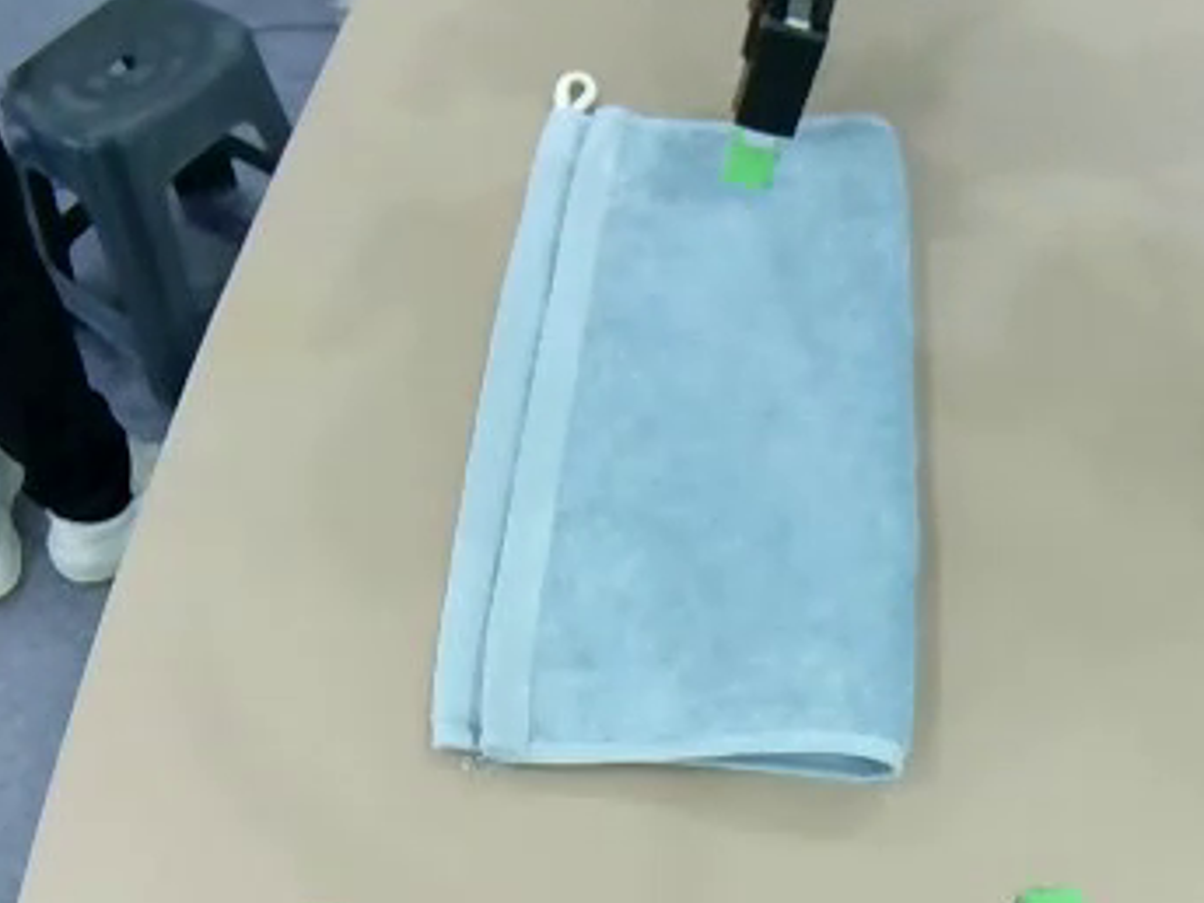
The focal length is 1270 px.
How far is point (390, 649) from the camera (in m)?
0.47
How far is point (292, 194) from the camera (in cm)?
58.5
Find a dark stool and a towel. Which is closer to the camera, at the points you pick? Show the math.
Dark stool: pixel (134, 110), depth ~ 124.1 cm
Towel: pixel (684, 523), depth ~ 49.9 cm
Depths: 49.9 < 124.1
Closer: towel
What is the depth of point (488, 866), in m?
0.44
